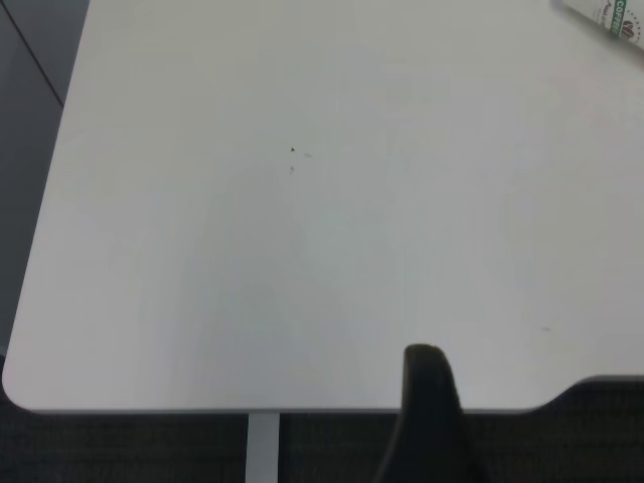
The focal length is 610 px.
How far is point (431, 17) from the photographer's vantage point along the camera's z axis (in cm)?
62.7

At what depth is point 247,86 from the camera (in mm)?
592

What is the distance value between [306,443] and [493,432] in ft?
1.162

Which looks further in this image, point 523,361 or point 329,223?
point 329,223

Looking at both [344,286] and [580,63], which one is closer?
[344,286]

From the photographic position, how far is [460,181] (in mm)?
545

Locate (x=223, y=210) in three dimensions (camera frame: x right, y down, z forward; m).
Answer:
(-0.091, -0.033, 0.534)

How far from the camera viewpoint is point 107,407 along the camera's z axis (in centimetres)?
46.3

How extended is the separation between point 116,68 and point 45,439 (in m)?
0.896

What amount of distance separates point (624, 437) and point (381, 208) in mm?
898

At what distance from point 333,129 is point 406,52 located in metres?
0.115

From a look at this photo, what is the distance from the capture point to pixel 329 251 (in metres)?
0.517

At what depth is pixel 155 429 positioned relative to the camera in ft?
4.007

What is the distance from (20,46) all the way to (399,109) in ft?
2.116

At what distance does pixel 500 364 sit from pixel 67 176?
0.400m

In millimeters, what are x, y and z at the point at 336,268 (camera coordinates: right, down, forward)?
(6, 16, 510)

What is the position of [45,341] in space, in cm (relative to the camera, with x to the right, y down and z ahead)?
(-22.0, 7.3, 48.5)

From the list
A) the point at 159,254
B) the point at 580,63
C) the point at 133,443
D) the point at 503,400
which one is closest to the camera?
the point at 503,400

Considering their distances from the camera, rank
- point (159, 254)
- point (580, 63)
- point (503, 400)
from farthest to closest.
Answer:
point (580, 63) > point (159, 254) > point (503, 400)

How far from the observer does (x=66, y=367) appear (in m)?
0.476

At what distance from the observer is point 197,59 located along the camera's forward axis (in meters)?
0.606

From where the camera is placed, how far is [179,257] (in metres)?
0.515

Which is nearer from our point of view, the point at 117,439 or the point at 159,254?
the point at 159,254
